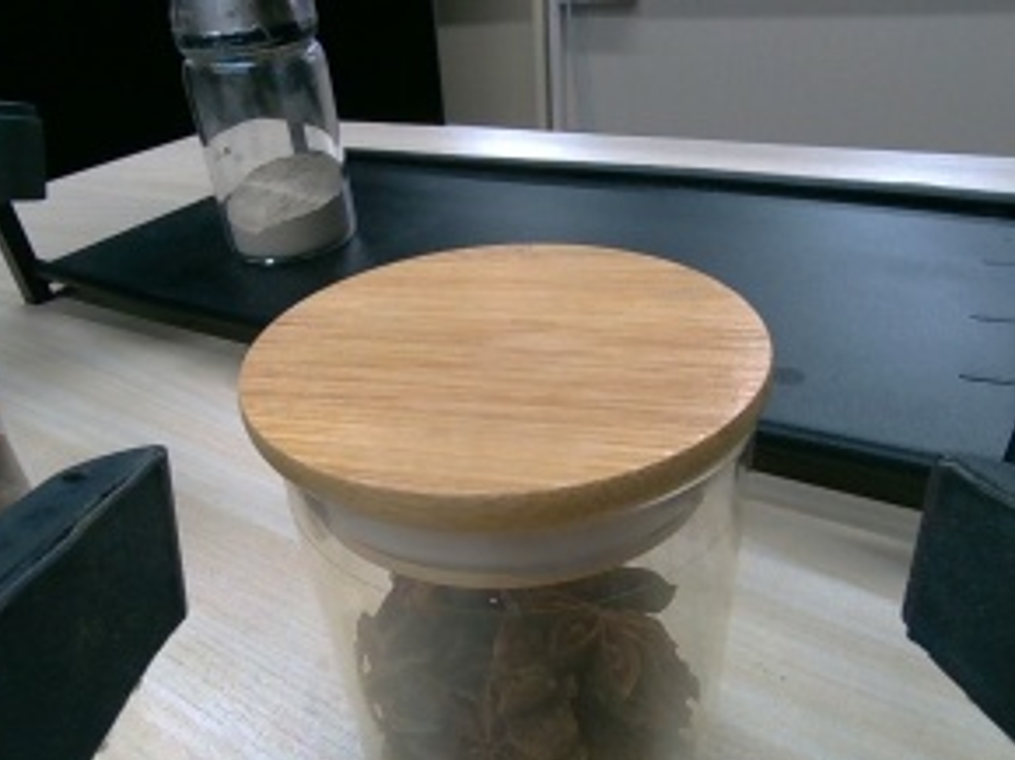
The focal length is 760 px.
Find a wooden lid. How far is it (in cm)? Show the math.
Pixel: (509, 387)
Endpoints: (239, 388), (764, 388)
Size in pixels = 764 - 239 = 525 px
True size ≈ 6.2 cm
Depth = focal length · true size / size in pixels = 760 · 6.2 / 525 = 9.0 cm
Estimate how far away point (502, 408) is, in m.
0.09
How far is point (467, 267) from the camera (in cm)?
11.9
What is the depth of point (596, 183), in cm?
38.2
